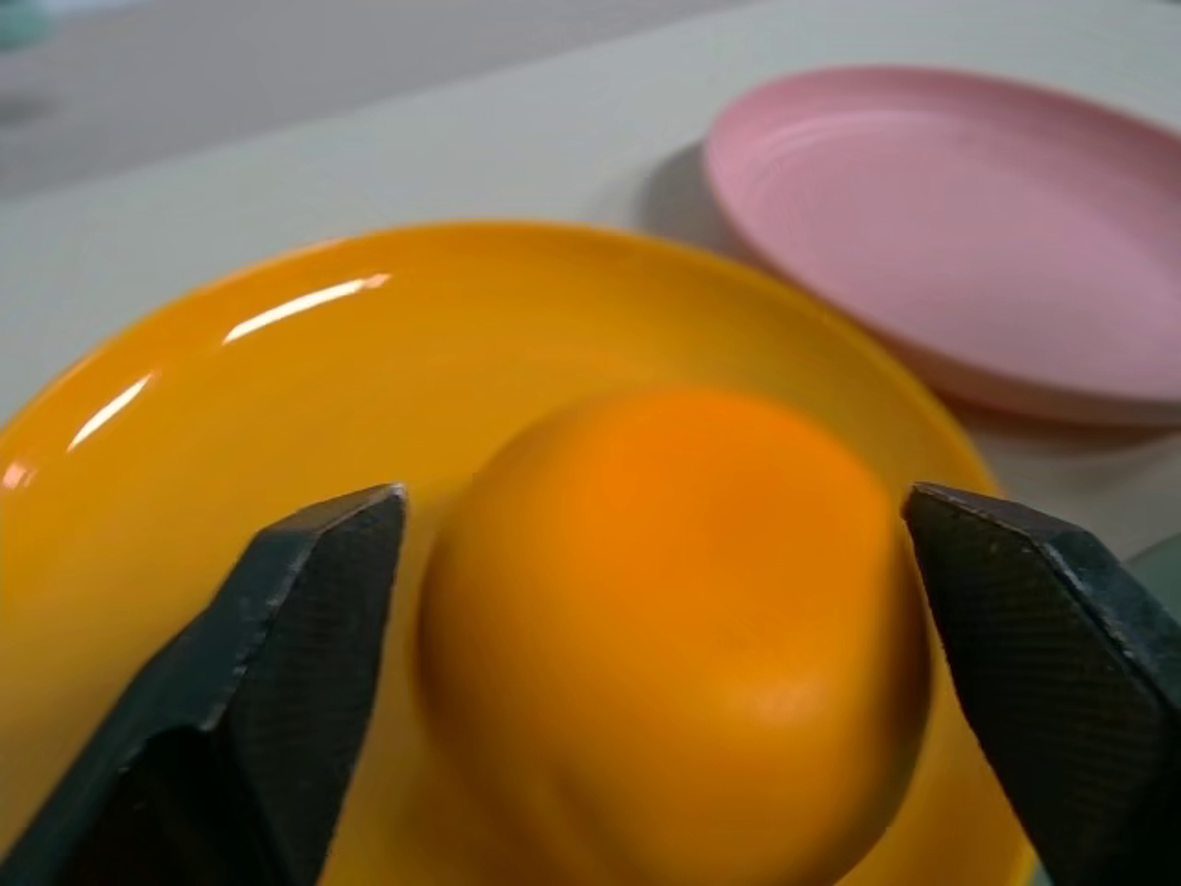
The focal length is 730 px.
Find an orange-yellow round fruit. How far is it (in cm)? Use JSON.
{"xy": [672, 628], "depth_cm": 7.7}
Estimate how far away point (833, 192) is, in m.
0.26
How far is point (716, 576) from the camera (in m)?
0.08
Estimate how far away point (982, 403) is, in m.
0.19
